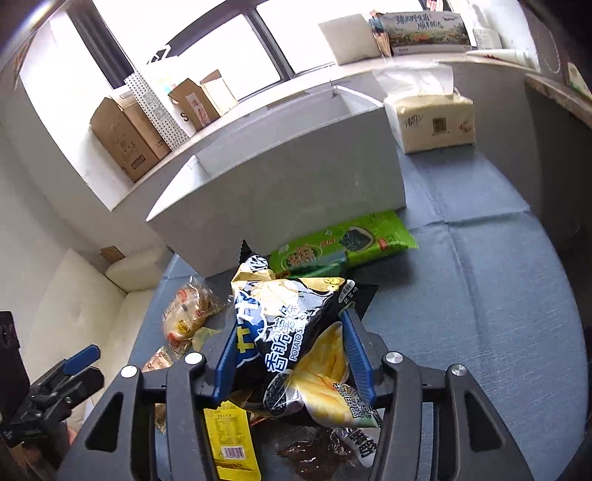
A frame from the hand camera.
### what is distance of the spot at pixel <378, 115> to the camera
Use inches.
6.3 in or so.

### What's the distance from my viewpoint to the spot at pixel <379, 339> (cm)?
Its depth is about 9.0 cm.

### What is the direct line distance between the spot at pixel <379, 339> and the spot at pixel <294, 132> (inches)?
My estimate is 14.2 in.

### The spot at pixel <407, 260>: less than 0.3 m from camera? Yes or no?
Yes.

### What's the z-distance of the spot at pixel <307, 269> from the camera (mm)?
Around 191 mm.

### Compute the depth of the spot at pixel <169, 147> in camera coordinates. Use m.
Close to 0.740 m.

